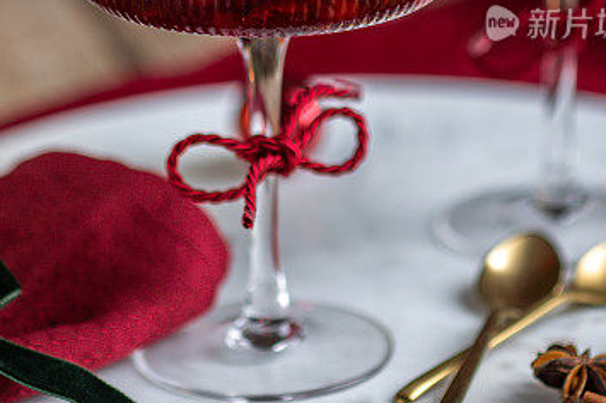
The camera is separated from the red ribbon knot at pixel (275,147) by 674 millimeters.
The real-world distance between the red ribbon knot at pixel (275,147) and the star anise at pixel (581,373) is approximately 99 millimeters.
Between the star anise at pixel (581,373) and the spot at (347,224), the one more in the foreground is the star anise at pixel (581,373).
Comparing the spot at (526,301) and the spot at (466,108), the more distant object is the spot at (466,108).
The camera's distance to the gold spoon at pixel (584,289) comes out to 719 millimeters.
